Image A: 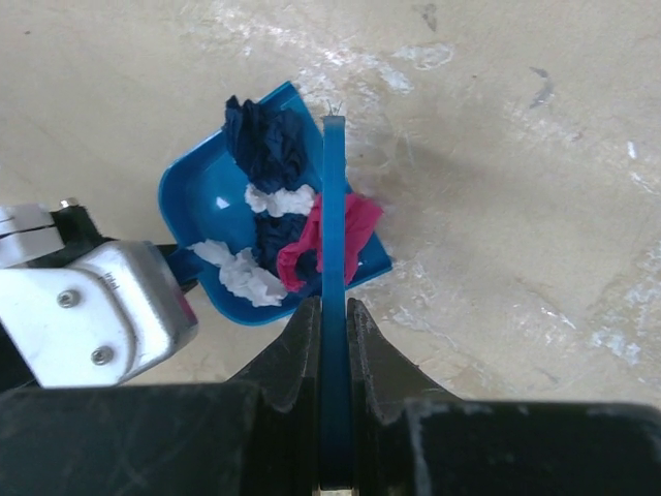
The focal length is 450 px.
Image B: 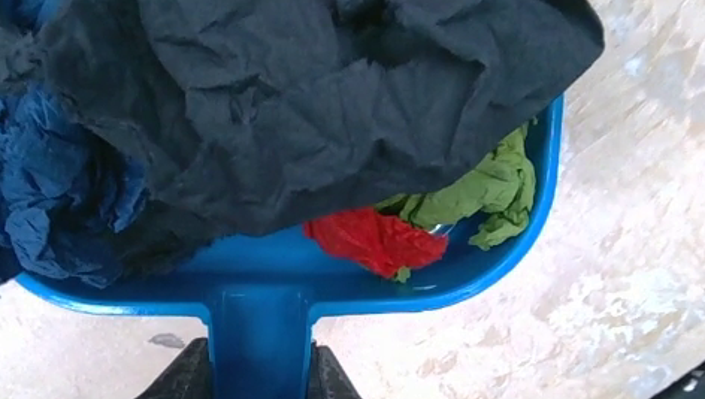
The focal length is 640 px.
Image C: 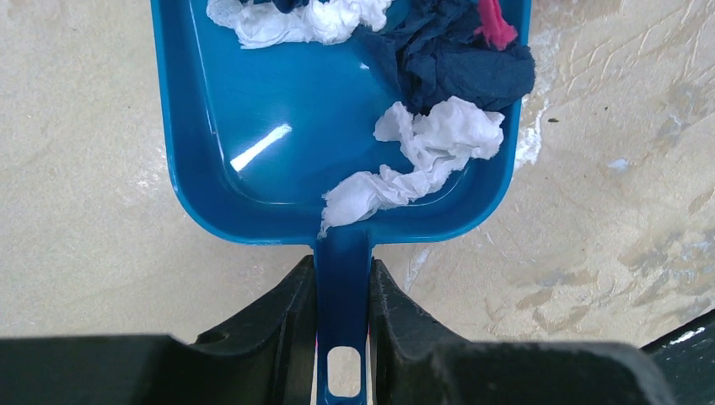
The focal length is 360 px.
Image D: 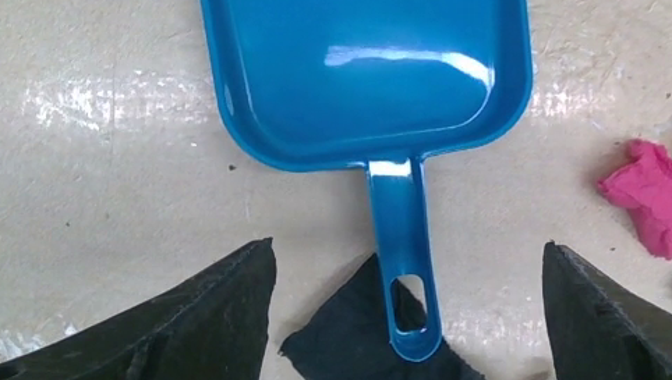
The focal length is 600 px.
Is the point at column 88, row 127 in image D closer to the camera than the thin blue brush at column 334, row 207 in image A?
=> Nope.
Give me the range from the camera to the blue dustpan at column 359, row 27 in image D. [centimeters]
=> 23.1cm.
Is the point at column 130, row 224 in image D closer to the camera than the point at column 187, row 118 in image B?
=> Nope.
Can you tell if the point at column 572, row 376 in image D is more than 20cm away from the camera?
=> Nope.
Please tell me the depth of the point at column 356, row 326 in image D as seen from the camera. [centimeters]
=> 23.7cm.
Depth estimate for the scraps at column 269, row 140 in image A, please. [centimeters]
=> 25.2cm.
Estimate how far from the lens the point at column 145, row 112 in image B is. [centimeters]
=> 9.4cm.
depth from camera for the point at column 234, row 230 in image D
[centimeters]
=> 23.9cm.
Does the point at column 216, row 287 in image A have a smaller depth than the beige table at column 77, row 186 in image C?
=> Nope.
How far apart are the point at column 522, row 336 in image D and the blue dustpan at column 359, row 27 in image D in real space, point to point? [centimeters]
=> 14.5cm.
